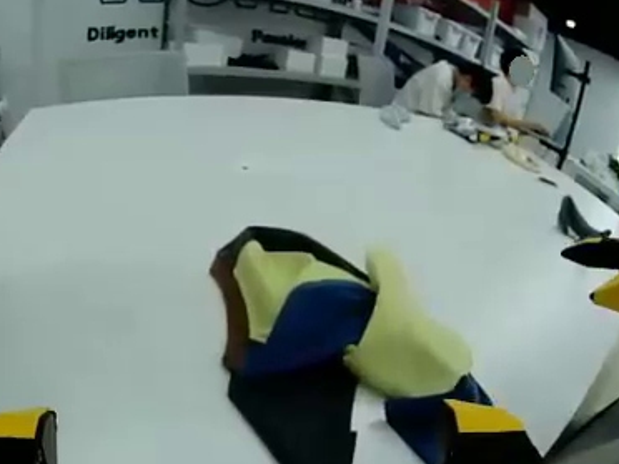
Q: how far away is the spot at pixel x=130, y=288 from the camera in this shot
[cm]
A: 30.8 cm
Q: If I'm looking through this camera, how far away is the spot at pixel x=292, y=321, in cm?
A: 27.0 cm
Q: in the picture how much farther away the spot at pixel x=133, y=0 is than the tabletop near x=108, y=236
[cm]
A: 152.9 cm
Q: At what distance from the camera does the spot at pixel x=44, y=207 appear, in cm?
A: 38.4 cm
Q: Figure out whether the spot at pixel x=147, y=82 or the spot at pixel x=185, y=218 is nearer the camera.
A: the spot at pixel x=185, y=218
